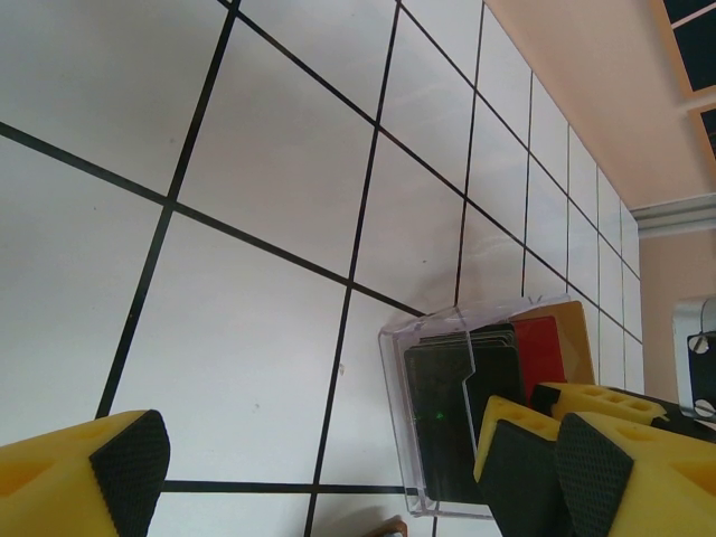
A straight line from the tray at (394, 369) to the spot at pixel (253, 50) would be 180 mm long.
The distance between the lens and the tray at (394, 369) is 251 mm.
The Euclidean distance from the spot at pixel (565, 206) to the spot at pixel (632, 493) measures 465 mm.
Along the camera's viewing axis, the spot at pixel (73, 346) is 142 mm out.
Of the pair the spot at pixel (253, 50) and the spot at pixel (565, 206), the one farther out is the spot at pixel (565, 206).
